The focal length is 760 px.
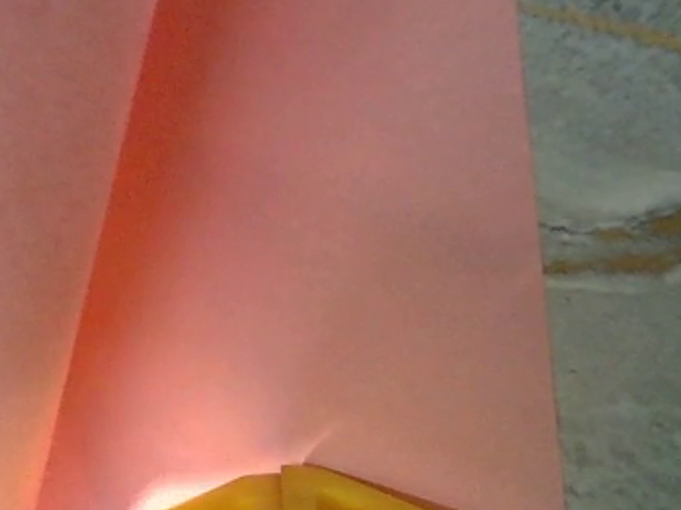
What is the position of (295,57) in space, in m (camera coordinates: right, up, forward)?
(-0.004, 0.018, 0.070)

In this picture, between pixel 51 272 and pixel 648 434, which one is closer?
pixel 648 434

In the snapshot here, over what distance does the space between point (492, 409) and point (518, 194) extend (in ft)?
0.072

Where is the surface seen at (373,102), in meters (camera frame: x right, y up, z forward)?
(0.003, 0.013, 0.067)

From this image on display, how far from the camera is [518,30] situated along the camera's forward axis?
59mm

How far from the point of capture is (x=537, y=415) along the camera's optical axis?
0.072 meters

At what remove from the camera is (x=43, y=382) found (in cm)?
11.2

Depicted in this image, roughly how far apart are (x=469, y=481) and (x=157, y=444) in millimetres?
47

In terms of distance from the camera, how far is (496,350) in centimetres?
7.2

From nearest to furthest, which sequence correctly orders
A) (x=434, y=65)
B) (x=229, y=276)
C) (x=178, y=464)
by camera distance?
1. (x=434, y=65)
2. (x=229, y=276)
3. (x=178, y=464)

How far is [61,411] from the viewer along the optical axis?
116 mm

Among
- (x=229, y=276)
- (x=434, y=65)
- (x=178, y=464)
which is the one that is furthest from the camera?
(x=178, y=464)

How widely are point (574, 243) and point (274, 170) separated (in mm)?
29

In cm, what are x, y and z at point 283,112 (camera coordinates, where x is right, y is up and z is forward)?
(-0.6, 1.4, 7.3)

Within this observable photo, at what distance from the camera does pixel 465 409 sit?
0.076 m

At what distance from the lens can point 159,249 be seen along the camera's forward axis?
0.089 meters

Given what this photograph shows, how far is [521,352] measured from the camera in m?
0.070

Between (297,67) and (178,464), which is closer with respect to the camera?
(297,67)

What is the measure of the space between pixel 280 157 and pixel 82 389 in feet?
0.183

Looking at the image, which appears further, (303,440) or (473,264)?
(303,440)

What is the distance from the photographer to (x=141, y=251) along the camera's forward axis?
0.091 m

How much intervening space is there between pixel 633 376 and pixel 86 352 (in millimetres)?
72

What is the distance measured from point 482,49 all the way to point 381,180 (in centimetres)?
1.5
